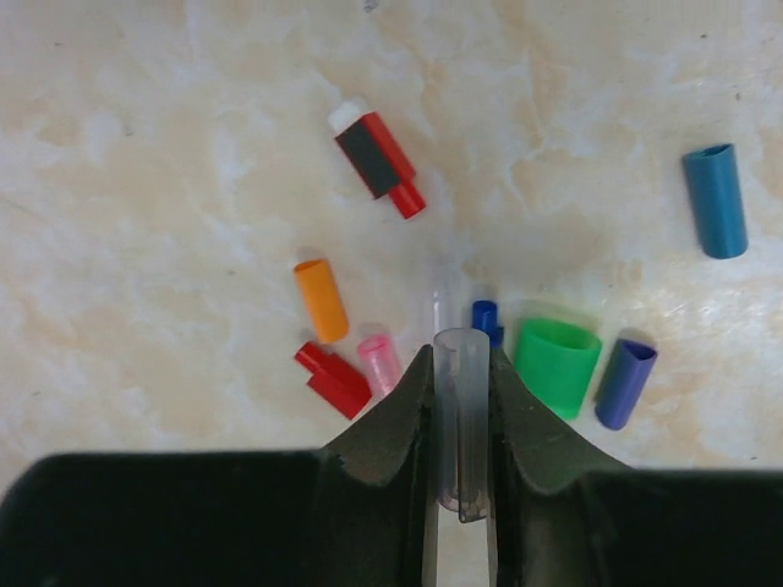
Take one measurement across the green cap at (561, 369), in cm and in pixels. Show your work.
Real span ≈ 2.6 cm
Opposite edges: (516, 353), (589, 379)
Apparent span = sqrt((589 - 516)^2 + (379 - 353)^2) = 77 px
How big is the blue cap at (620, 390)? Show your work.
Real span ≈ 3.1 cm
Opposite edges: (606, 426), (639, 343)
Apparent span = sqrt((639 - 606)^2 + (426 - 343)^2) = 89 px
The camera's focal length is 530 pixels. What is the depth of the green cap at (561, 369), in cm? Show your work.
Distance = focal length * real span / apparent span = 530 * 2.6 / 77 = 17.9 cm
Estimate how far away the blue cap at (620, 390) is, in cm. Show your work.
Distance = focal length * real span / apparent span = 530 * 3.1 / 89 = 18.5 cm
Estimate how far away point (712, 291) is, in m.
0.16
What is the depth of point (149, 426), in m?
0.26
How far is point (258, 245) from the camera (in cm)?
20.1
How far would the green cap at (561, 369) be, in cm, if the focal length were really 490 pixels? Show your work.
Distance = focal length * real span / apparent span = 490 * 2.6 / 77 = 16.5 cm
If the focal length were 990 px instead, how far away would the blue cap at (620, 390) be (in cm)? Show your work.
Distance = focal length * real span / apparent span = 990 * 3.1 / 89 = 34.5 cm
